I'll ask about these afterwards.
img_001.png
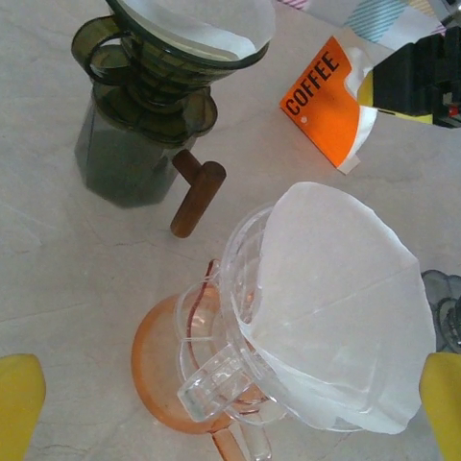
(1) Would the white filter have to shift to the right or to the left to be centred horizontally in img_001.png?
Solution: left
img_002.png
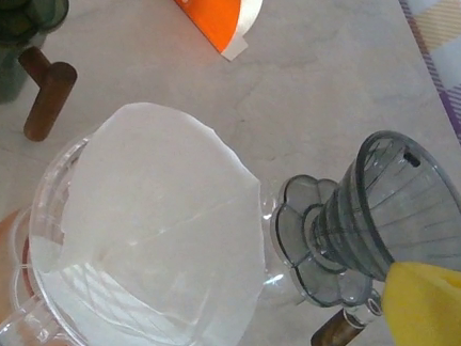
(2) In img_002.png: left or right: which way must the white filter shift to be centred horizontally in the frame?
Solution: right
